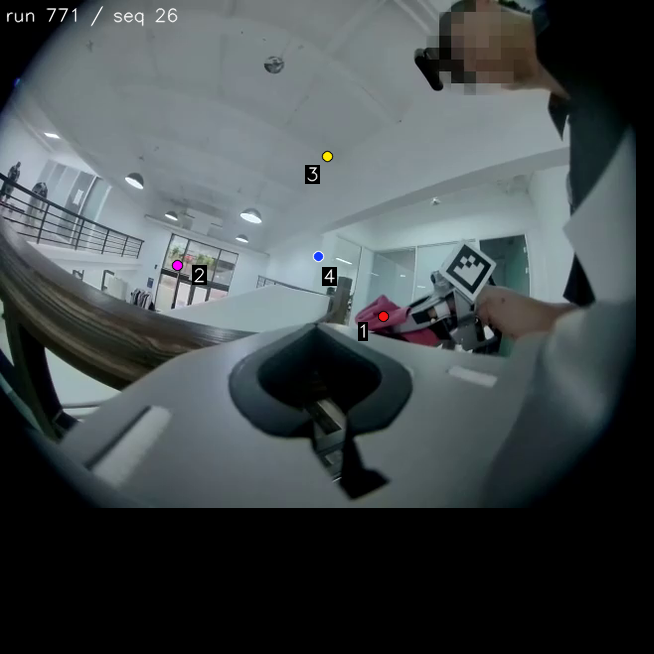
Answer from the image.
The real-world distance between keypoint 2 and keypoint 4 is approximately 6.2 m.
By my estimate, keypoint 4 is 2.9 m from the camera.
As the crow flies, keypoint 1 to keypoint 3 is 3.1 m.
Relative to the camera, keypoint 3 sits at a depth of 2.6 m.
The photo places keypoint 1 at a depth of 0.2 m.
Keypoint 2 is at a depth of 5.0 m.
